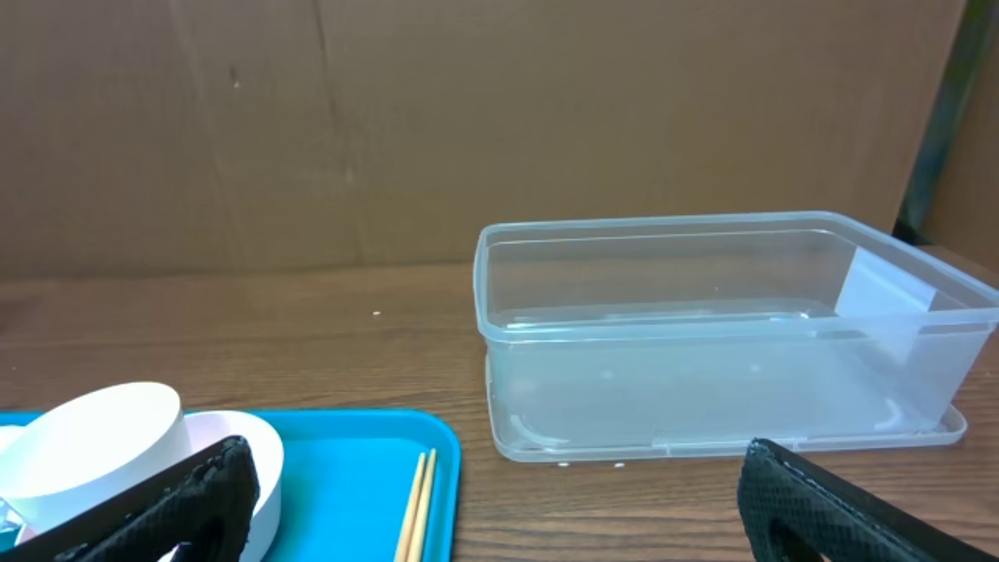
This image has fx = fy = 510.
| left/right shift for the white bowl at pixel (209, 426) | left: 17.3 cm |
| TCP lateral offset to the white cup at pixel (102, 442) | left: 19.0 cm |
| end effector advance needed to reach the white bowl at pixel (209, 426) | 16.6 cm |
